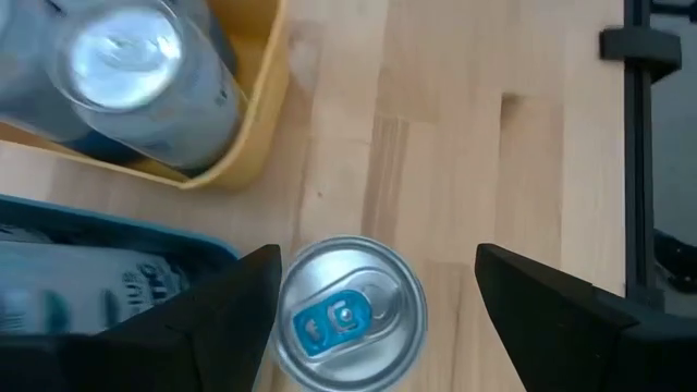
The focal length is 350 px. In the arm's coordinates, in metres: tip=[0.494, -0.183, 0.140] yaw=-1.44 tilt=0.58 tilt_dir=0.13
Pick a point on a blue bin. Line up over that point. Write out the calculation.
Blue bin: pixel (129, 237)
Spot straight below the gripper: (382, 261)
Offset right in the image ≈ -0.135 m
Offset up in the image ≈ 0.018 m
Image right, in the arm's axes = (cos(yaw), sin(yaw)) = (cos(-1.44), sin(-1.44)) = (0.130, -0.991)
Image up, in the arm's axes = (-sin(yaw), cos(yaw)) = (0.991, 0.130)
Move = offset right × image right + offset up × image up = -0.135 × (0.130, -0.991) + 0.018 × (0.991, 0.130) = (0.000, 0.136) m
Goal = tip + move = (0.494, -0.183) + (0.000, 0.136) = (0.494, -0.047) m
Distance to move = √(0.000² + 0.136²) = 0.136 m
Lined up before the move (within 0.02 m)? 0.136 ≥ 0.02, so no
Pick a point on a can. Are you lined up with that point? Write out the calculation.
Can: pixel (138, 71)
Spot straight below the gripper: (382, 261)
Offset right in the image ≈ -0.097 m
Offset up in the image ≈ 0.078 m
Image right, in the arm's axes = (cos(yaw), sin(yaw)) = (cos(-1.44), sin(-1.44)) = (0.130, -0.991)
Image up, in the arm's axes = (-sin(yaw), cos(yaw)) = (0.991, 0.130)
Move = offset right × image right + offset up × image up = -0.097 × (0.130, -0.991) + 0.078 × (0.991, 0.130) = (0.065, 0.106) m
Goal = tip + move = (0.494, -0.183) + (0.065, 0.106) = (0.559, -0.077) m
Distance to move = √(0.065² + 0.106²) = 0.124 m
Lined up (within 0.02 m)? 0.124 ≥ 0.02, so no
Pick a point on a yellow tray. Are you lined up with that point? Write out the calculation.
Yellow tray: pixel (253, 17)
Spot straight below the gripper: (382, 261)
Offset right in the image ≈ -0.080 m
Offset up in the image ≈ 0.177 m
Image right, in the arm's axes = (cos(yaw), sin(yaw)) = (cos(-1.44), sin(-1.44)) = (0.130, -0.991)
Image up, in the arm's axes = (-sin(yaw), cos(yaw)) = (0.991, 0.130)
Move = offset right × image right + offset up × image up = -0.080 × (0.130, -0.991) + 0.177 × (0.991, 0.130) = (0.165, 0.102) m
Goal = tip + move = (0.494, -0.183) + (0.165, 0.102) = (0.659, -0.081) m
Distance to move = √(0.165² + 0.102²) = 0.194 m
Lined up (within 0.02 m)? 0.194 ≥ 0.02, so no
